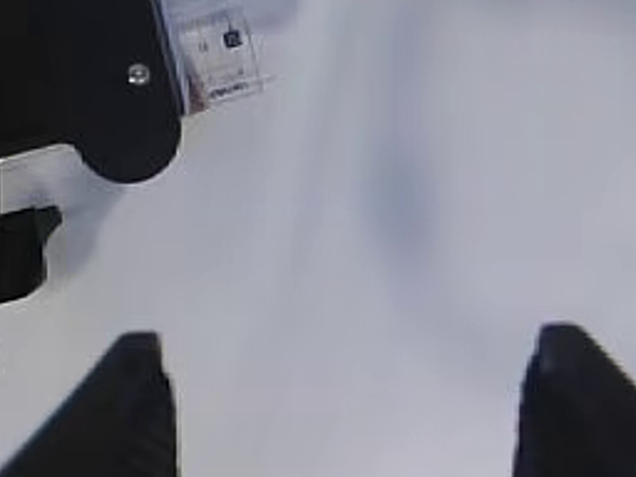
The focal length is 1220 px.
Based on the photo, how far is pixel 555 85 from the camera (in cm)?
37.2

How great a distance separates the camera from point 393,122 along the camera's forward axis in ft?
1.258

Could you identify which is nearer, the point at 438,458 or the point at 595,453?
the point at 595,453

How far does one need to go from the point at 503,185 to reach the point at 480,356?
5.3 centimetres

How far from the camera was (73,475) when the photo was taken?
3.59 inches

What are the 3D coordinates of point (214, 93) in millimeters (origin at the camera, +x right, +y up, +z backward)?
(-34, 47, -395)

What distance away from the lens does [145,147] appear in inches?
10.69

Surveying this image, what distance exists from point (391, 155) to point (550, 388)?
0.925 ft

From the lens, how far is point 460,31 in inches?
14.85

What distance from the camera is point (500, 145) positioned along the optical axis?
37.7cm

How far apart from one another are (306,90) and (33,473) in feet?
1.001

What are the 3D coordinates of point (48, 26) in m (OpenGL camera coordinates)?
(-0.059, 0.046, -0.265)

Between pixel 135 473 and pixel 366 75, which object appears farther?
pixel 366 75

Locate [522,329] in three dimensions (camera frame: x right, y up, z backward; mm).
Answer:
(63, -28, -378)

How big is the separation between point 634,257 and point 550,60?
0.065 meters

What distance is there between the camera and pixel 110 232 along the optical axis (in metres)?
0.406

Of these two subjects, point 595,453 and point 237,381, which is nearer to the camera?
point 595,453

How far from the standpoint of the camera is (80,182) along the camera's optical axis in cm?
40.7

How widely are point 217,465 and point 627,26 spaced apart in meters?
0.190

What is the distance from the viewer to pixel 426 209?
1.256 feet

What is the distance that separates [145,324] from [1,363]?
52 mm
